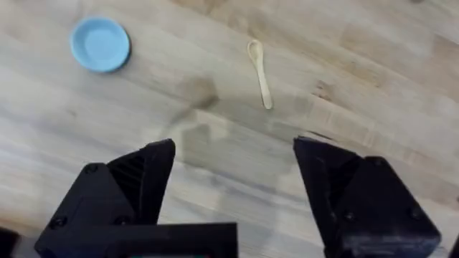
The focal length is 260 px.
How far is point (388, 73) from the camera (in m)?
0.453
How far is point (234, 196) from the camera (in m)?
0.430
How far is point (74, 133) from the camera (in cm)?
38.9
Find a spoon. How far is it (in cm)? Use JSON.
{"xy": [255, 46], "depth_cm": 41.5}
